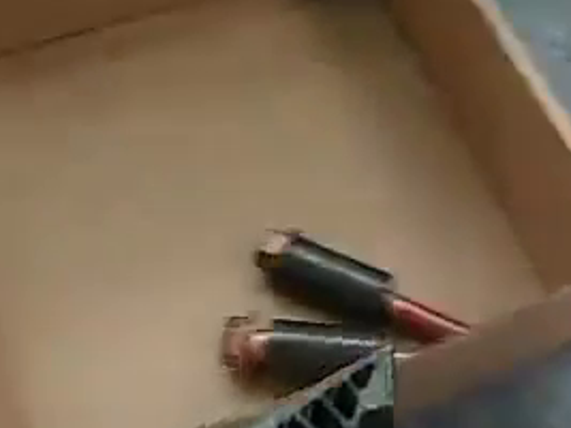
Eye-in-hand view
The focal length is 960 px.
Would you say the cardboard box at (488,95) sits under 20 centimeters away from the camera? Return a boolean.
False
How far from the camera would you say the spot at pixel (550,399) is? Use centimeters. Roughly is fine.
It's 31 centimeters away.
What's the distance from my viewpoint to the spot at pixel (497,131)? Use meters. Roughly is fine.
Roughly 0.33 meters.
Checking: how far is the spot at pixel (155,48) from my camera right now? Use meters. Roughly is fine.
Maybe 0.40 meters.
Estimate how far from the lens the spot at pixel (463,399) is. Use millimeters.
The depth is 308 millimeters.
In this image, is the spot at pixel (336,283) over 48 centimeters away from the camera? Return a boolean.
False
